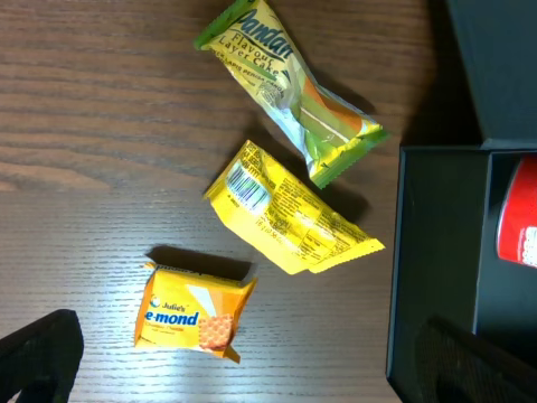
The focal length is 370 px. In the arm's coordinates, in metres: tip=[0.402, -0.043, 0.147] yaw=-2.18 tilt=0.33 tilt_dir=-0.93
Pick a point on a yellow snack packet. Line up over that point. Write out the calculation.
Yellow snack packet: at (269, 208)
Going straight down, the gripper lands at: (220, 224)
Error right in the picture: about 0.029 m
Error up in the picture: about 0.011 m
Picture right, in the arm's axes = (cos(yaw), sin(yaw)) = (cos(-2.18), sin(-2.18)) = (-0.572, -0.820)
Picture up, in the arm's axes = (-sin(yaw), cos(yaw)) = (0.820, -0.572)
Move = error right * picture right + error up * picture up = 0.029 * (-0.572, -0.820) + 0.011 * (0.820, -0.572) = (-0.008, -0.030) m
Goal = tip + move = (0.402, -0.043) + (-0.008, -0.030) = (0.394, -0.073) m
Distance to move = sqrt((-0.008)^2 + (-0.030)^2) = 0.031 m
Lined up already (within 0.02 m)? 0.031 >= 0.02, so no
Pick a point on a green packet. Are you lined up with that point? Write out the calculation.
Green packet: at (333, 133)
Going straight down, the gripper lands at: (220, 224)
Error right in the picture: about 0.065 m
Error up in the picture: about 0.057 m
Picture right, in the arm's axes = (cos(yaw), sin(yaw)) = (cos(-2.18), sin(-2.18)) = (-0.572, -0.820)
Picture up, in the arm's axes = (-sin(yaw), cos(yaw)) = (0.820, -0.572)
Move = error right * picture right + error up * picture up = 0.065 * (-0.572, -0.820) + 0.057 * (0.820, -0.572) = (0.010, -0.086) m
Goal = tip + move = (0.402, -0.043) + (0.010, -0.086) = (0.412, -0.129) m
Distance to move = sqrt(0.010^2 + (-0.086)^2) = 0.087 m
Lined up (within 0.02 m)? 0.087 >= 0.02, so no
